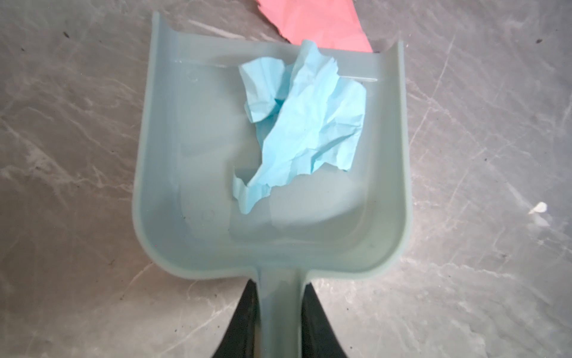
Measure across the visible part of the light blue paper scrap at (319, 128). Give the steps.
Actual size: about 5.7 cm
Edges: (255, 125), (361, 131)
Size in the image = sqrt((361 - 255)^2 + (131 - 125)^2) = 106 px
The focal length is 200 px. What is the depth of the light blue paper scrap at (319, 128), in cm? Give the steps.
Depth = focal length * actual size / size in the image = 200 * 5.7 / 106 = 10.8 cm
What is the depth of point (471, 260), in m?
0.137
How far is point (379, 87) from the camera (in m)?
0.115
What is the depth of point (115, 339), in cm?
12.4
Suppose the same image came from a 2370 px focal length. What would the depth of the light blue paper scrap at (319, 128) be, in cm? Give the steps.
Depth = focal length * actual size / size in the image = 2370 * 5.7 / 106 = 127.4 cm
